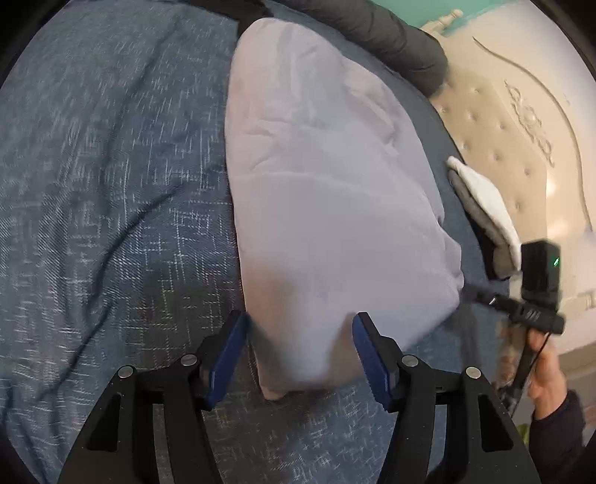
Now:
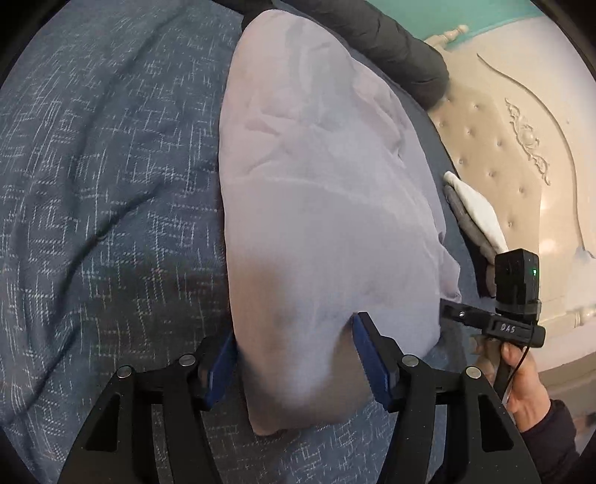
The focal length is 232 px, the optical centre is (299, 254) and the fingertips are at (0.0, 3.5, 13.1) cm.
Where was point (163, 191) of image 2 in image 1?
[181, 190]
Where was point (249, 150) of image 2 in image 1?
[251, 151]
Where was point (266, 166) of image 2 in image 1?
[267, 163]
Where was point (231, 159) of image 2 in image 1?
[236, 160]
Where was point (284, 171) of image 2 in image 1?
[283, 168]
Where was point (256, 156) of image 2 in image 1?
[257, 155]
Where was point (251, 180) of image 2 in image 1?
[254, 177]
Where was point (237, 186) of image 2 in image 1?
[242, 182]
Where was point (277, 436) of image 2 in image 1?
[285, 401]
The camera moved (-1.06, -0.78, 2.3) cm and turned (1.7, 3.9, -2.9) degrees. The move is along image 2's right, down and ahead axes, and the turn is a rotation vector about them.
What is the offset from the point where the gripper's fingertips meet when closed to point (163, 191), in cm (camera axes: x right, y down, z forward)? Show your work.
Match in image 1: (181, 190)
Lens distortion: too large to triangulate
Depth ≈ 11.3 cm
Right of the camera ≈ -7.8 cm
Down from the camera ≈ -3.6 cm
Offset = (right, down, depth) - fingertips = (-7.8, -3.6, 11.3) - (0.0, 3.5, 13.1) = (-7.8, -7.1, -1.8) cm
Between the fingers? no
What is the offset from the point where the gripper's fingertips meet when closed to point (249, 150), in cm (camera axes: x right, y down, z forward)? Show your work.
Match in image 1: (251, 151)
Lens distortion: small
Without the rotation = (251, 151) rotated by (-1.7, -3.9, 2.9) degrees = (240, 155)
Parallax in x = 240 - 249 = -9 px, too small to triangulate
Depth ≈ 11.9 cm
Right of the camera ≈ -2.8 cm
Down from the camera ≈ -5.9 cm
Offset = (right, down, depth) - fingertips = (-2.8, -5.9, 11.9) - (0.0, 3.5, 13.1) = (-2.8, -9.4, -1.2) cm
Between the fingers? no
